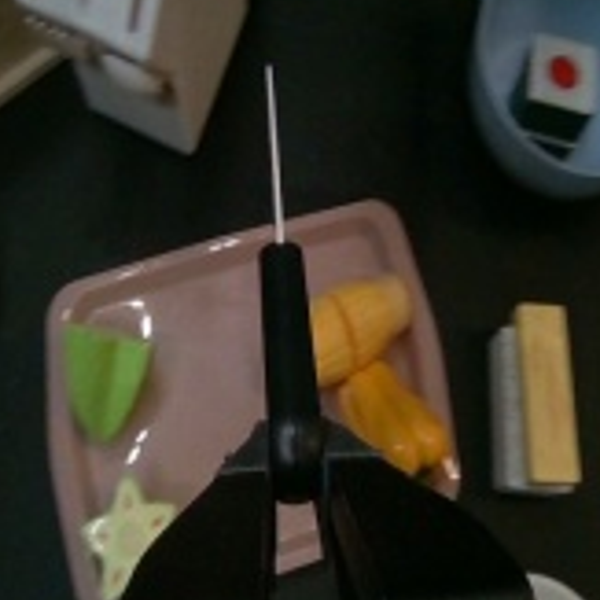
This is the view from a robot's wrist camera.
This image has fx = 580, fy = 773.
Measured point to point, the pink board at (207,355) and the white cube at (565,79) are 235 mm apart.
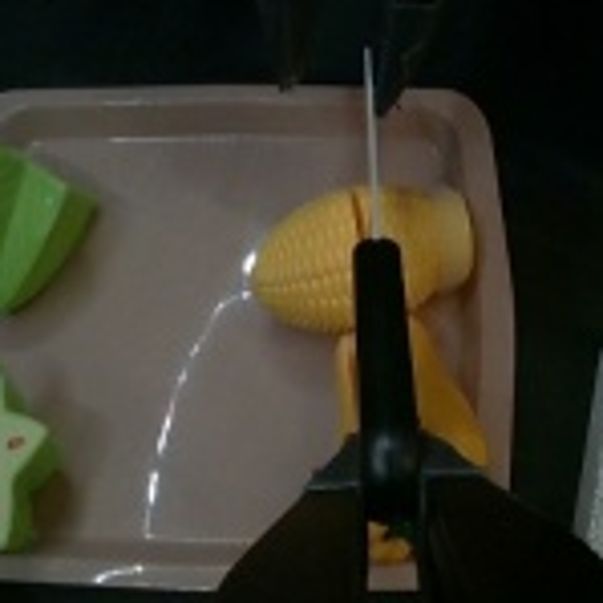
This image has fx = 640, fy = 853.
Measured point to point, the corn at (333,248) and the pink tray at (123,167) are 106 mm apart.
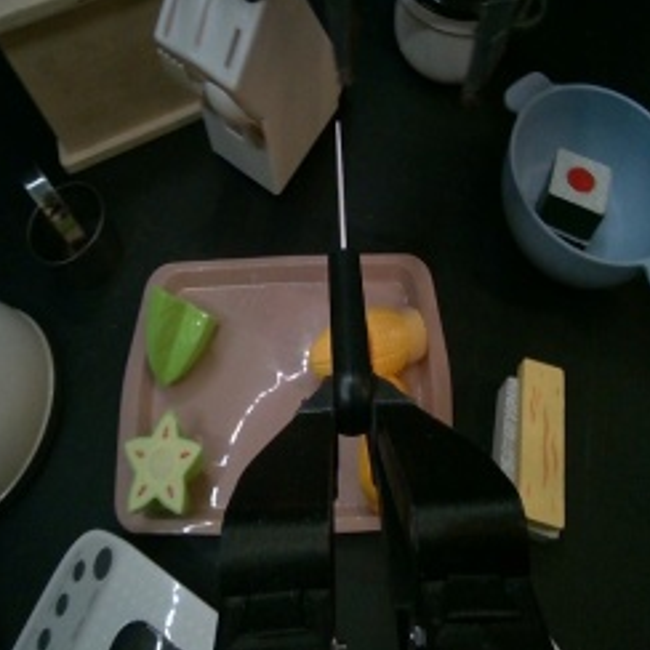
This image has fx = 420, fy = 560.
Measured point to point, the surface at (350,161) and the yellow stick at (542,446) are 223 mm apart.
